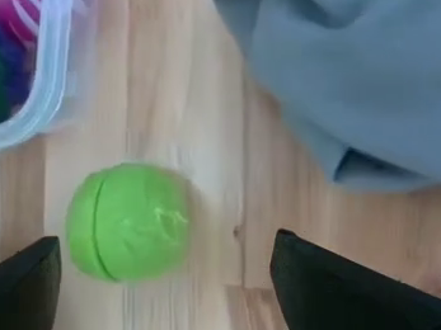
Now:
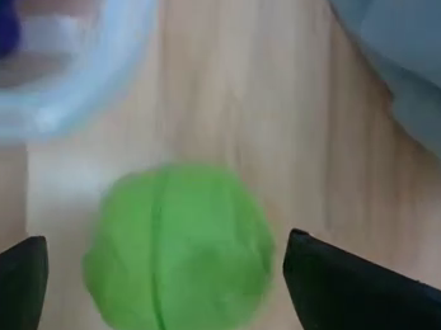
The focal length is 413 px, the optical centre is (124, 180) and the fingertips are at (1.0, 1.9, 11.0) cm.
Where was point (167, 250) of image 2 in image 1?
[101, 220]
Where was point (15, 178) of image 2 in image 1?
[37, 179]
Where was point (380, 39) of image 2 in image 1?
[257, 73]
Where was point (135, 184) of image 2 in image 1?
[92, 178]
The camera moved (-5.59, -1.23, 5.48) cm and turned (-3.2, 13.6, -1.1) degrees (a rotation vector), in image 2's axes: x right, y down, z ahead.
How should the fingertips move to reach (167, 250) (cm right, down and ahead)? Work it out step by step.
Same point in image 1: (101, 220)
Lens distortion: small
Corrected for the turn = (101, 220) rotated by (3.2, -13.6, 1.1) degrees = (-1, 196)
Shift in x = -1 − 167 = -168 px
Pixels from centre = -1 − 124 = -125 px
Depth = (focal length × move right − pixels from centre × move ahead) ÷ shift = (413 × (-5.59) − (-125) × 5.48) ÷ (-168) = (-2308.67 − (-685)) ÷ (-168) = -1623.67 ÷ (-168) = 9.7 cm
Right of the camera = (x − centre x) × depth ÷ focal length = (167 − 124) × 9.7 ÷ 413 = 1.0 cm
Down from the camera = (y − centre y) × depth ÷ focal length = (250 − 180) × 9.7 ÷ 413 = 1.6 cm
Offset = (right, down, depth) − fingertips = (1.0, 1.6, 9.7) − (1.0, 1.9, 11.0) = (0.0, -0.3, -1.3) cm
Between the fingers? yes
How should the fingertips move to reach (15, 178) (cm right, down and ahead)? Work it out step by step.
Same point in image 1: (37, 179)
Lens distortion: small
Corrected for the turn = (37, 179) rotated by (3.2, -13.6, 1.1) degrees = (-73, 152)
Shift in x = -73 − 15 = -88 px
Pixels from centre = -73 − 124 = -197 px
Depth = (focal length × move right − pixels from centre × move ahead) ÷ shift = (413 × (-5.59) − (-197) × 5.48) ÷ (-88) = (-2308.67 − (-1079.56)) ÷ (-88) = -1229.11 ÷ (-88) = 14.0 cm
Right of the camera = (x − centre x) × depth ÷ focal length = (15 − 124) × 14.0 ÷ 413 = -3.7 cm
Down from the camera = (y − centre y) × depth ÷ focal length = (178 − 180) × 14.0 ÷ 413 = -0.1 cm
Offset = (right, down, depth) − fingertips = (-3.7, -0.1, 14.0) − (1.0, 1.9, 11.0) = (-4.7, -2.0, 3.0) cm
Between the fingers? no
